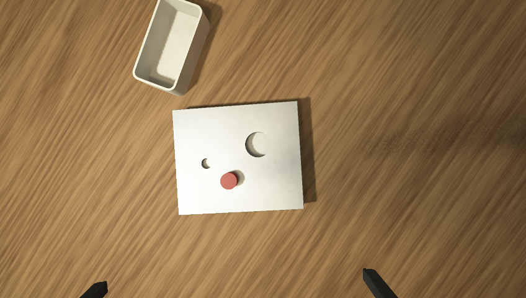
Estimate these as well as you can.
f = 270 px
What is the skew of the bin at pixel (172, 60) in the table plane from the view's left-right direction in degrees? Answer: 69
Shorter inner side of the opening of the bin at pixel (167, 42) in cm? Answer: 4.6
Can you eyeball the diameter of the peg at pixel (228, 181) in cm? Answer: 1.8
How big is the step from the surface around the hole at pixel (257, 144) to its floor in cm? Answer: 1.3
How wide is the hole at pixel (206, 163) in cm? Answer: 1.2
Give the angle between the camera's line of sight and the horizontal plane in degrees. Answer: 86
